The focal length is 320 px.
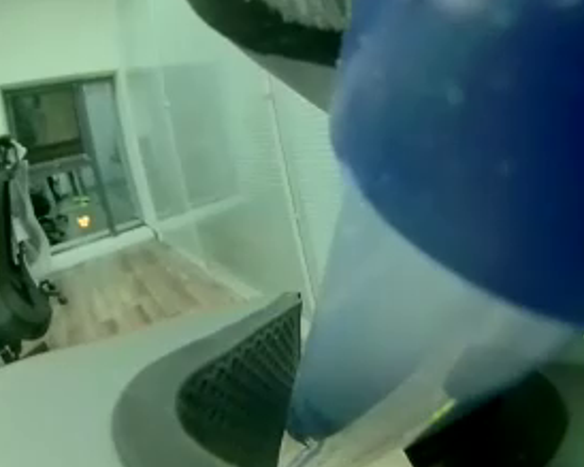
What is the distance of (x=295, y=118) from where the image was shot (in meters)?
1.094

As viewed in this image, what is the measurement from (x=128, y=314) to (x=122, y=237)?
1.697 meters

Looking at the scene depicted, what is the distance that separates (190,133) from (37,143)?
2.412 metres

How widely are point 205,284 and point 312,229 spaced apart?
141.4 centimetres

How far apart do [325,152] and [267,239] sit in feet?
2.210

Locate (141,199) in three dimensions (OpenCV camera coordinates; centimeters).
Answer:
(-174.7, -33.2, 364.2)

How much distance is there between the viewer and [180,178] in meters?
2.351

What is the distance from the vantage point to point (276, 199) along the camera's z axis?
1.400 m

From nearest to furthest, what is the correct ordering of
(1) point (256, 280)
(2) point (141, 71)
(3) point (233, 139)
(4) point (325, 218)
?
1. (4) point (325, 218)
2. (3) point (233, 139)
3. (1) point (256, 280)
4. (2) point (141, 71)

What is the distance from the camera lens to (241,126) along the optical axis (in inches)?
55.11

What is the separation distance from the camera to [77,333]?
6.563ft

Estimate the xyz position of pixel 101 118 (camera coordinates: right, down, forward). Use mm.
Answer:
(-2224, -1190, 3293)

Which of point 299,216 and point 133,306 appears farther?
point 133,306

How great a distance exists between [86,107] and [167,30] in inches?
81.54

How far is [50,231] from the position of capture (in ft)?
11.033

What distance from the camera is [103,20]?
107.86 inches

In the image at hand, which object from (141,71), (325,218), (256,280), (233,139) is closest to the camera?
(325,218)

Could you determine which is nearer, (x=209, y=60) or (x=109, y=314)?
(x=209, y=60)

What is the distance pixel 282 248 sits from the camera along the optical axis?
1.527 m

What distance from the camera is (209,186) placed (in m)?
1.936

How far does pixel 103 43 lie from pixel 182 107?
2.063 meters

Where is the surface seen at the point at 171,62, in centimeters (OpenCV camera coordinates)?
(-80.1, -103.9, 180.5)

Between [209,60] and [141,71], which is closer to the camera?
[209,60]
